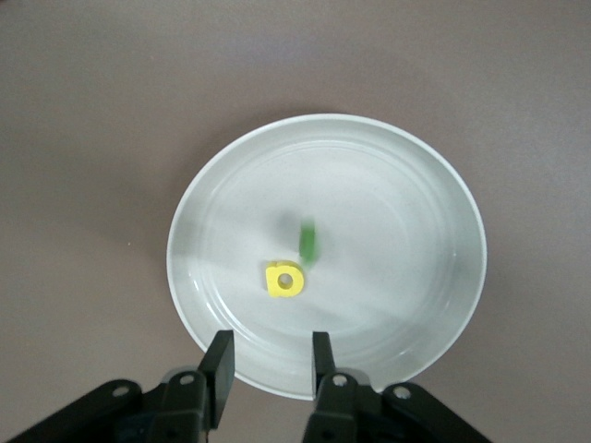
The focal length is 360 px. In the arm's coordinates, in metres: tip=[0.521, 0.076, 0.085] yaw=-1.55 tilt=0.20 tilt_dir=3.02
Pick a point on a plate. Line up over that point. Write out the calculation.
Plate: at (392, 286)
Spot straight below the gripper: (283, 272)
Error right in the image ≈ 0.076 m
Error up in the image ≈ -0.013 m
Image right, in the arm's axes = (cos(yaw), sin(yaw)) = (cos(-1.55), sin(-1.55)) = (0.021, -1.000)
Image up, in the arm's axes = (-sin(yaw), cos(yaw)) = (1.000, 0.021)
Move = error right × image right + error up × image up = 0.076 × (0.021, -1.000) + (-0.013) × (1.000, 0.021) = (-0.011, -0.076) m
New position = tip + move = (0.521, 0.076) + (-0.011, -0.076) = (0.510, 0.000) m
Length of the move = √((-0.011)² + (-0.076)²) = 0.077 m
Already lined up (within 0.02 m)? 0.077 ≥ 0.02, so no
